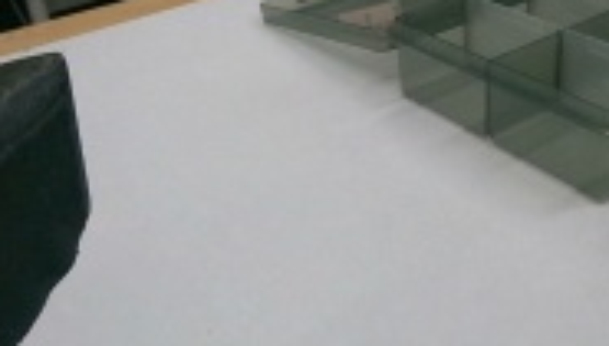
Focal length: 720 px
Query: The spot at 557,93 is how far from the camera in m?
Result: ~0.265 metres
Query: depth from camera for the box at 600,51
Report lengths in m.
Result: ~0.293 metres
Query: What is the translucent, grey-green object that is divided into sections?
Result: It is a plastic compartment box.
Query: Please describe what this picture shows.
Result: The picture shows a slightly blurred view of a white surface with a translucent divided plastic container at the upper right and a dark object at the left edge.
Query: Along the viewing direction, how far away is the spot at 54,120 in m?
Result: ~0.090 metres
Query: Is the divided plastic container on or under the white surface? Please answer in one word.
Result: On.
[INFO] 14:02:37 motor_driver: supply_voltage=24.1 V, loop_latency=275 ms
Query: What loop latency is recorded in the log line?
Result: 275 ms
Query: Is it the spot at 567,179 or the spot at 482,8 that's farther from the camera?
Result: the spot at 482,8
